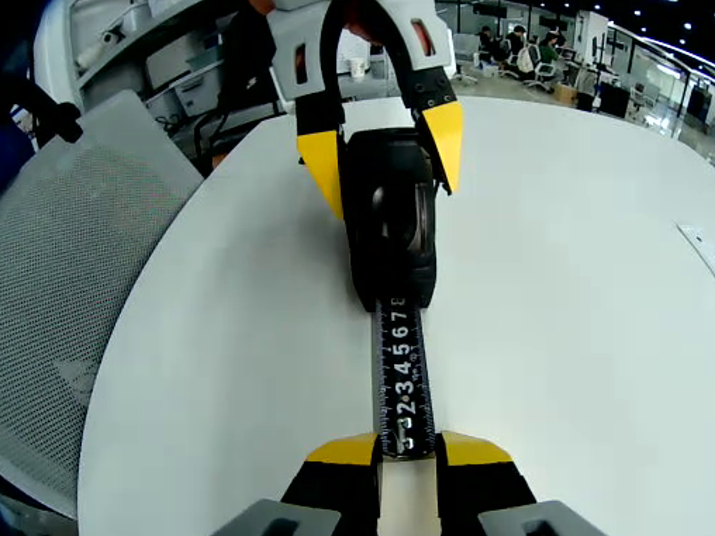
Where along the depth axis is the surface at <597, 73>, counting from the camera? The camera is separated from the surface at <597, 73> by 286.1 cm.
Out of the surface at <615, 441> and the surface at <166, 422>, which is closer in? Depth-wise, of the surface at <615, 441> and the surface at <166, 422>, the nearer is the surface at <615, 441>.
At what distance from the camera does the surface at <476, 379> appear? The surface at <476, 379> is at a depth of 13.0 cm.
What's the range from the camera to the surface at <536, 55>? The distance from the camera to the surface at <536, 55> is 345.3 cm.
